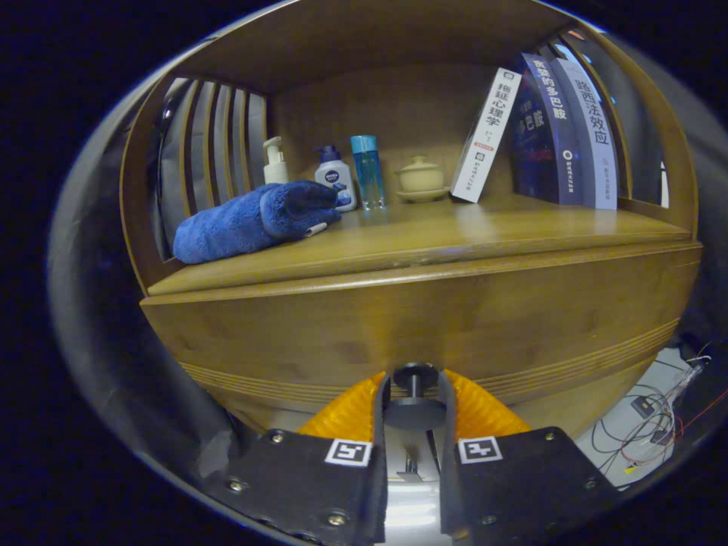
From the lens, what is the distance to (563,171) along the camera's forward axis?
0.186m

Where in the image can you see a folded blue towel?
[252, 220]

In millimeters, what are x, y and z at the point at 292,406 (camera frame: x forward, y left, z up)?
(145, 55, -103)

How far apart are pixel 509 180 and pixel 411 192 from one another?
0.199 meters

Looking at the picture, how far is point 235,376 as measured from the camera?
155 mm

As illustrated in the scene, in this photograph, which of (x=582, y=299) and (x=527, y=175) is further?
(x=527, y=175)

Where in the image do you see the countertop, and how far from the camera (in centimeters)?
(456, 231), 14.0 centimeters

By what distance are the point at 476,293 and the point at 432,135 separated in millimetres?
410

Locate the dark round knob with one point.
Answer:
(414, 394)

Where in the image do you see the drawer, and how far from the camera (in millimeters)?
[411, 326], 115 millimeters

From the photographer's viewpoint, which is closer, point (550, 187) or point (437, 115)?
point (550, 187)

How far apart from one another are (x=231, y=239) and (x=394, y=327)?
17.4 cm

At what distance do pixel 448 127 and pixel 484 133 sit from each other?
18.2 cm

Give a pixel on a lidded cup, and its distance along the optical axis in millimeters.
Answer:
[422,178], 318 millimeters

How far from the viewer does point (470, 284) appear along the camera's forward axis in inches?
4.10

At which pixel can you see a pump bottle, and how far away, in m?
(275,161), 0.366 m

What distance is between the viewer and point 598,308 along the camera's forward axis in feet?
0.301

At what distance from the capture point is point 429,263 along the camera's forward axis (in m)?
0.118

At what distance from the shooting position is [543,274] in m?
0.096

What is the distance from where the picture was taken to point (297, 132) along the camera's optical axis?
413 millimetres

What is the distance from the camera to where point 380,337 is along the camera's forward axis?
4.72 inches

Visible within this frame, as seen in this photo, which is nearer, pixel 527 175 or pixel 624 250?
pixel 624 250

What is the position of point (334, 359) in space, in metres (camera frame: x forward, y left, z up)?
(0.130, 0.018, -0.054)
